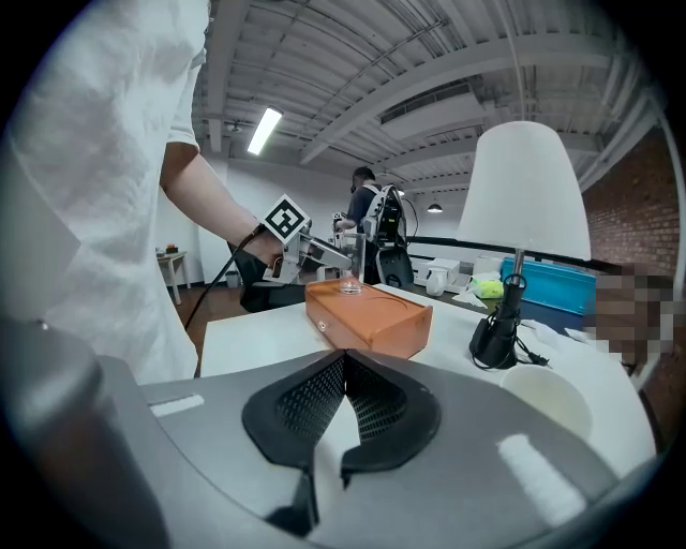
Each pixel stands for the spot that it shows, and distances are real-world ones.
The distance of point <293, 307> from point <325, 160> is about 459 centimetres.
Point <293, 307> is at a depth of 44 centimetres.
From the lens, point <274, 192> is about 337 centimetres away.
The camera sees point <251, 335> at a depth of 29 centimetres.
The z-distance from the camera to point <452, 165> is 332 centimetres.
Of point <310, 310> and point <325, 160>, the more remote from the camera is point <325, 160>.
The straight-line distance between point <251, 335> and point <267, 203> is 378 centimetres.
